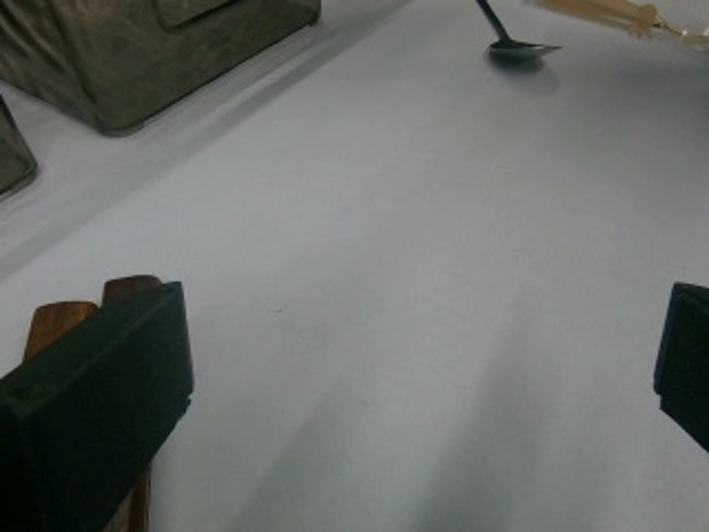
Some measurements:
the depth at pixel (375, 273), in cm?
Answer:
16.5 centimetres
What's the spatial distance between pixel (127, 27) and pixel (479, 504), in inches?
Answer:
7.7 inches
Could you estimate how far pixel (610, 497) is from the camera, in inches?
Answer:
4.8 inches
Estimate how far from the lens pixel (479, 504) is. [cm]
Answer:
12.0 centimetres
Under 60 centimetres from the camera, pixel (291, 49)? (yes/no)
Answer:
Yes
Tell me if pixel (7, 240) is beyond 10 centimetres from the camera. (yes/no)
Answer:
Yes
